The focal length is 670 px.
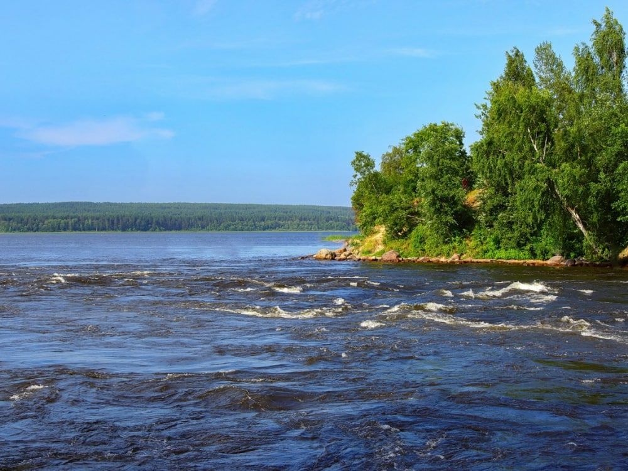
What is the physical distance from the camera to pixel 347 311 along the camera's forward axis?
25000mm

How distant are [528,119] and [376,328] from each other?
3067 centimetres

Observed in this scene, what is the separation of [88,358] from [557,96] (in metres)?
56.6

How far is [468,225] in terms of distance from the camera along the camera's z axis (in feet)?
194

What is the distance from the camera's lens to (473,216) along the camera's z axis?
57.7m

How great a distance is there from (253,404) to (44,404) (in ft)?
11.9

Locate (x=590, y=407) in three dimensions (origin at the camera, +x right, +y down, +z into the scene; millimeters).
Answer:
(4615, 2872, 11133)

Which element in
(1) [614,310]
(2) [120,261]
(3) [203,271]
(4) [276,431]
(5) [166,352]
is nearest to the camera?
(4) [276,431]

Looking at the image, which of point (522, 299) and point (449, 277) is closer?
point (522, 299)

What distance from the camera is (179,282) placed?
38.8 metres

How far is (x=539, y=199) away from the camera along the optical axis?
44562 millimetres

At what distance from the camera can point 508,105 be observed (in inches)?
1834

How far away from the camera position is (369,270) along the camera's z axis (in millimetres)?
49250

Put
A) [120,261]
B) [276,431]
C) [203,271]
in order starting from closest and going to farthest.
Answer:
1. [276,431]
2. [203,271]
3. [120,261]

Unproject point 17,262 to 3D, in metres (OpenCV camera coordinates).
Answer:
(-29.02, 2.62, 65.25)

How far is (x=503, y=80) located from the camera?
71.1m

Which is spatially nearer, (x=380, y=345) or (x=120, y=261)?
(x=380, y=345)

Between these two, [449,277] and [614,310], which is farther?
[449,277]

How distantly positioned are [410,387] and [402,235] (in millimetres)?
52347

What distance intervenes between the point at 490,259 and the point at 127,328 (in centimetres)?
3917

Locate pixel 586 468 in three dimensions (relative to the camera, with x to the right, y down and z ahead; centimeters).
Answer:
(342, 293, 835)

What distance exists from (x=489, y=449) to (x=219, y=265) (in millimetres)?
49780

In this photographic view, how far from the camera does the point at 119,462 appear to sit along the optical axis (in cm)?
866
